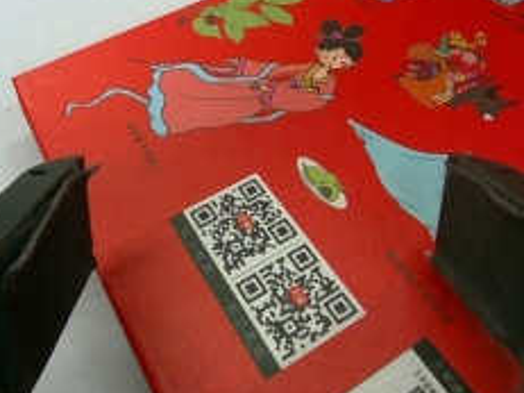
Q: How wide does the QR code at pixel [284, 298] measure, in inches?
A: About 1 in across.
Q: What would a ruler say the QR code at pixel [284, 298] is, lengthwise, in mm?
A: My estimate is 42 mm.
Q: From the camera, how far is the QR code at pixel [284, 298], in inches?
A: Maybe 4 in.
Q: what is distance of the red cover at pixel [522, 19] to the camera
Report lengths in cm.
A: 16 cm or so.
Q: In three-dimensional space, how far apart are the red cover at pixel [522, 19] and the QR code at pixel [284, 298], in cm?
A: approx 12 cm
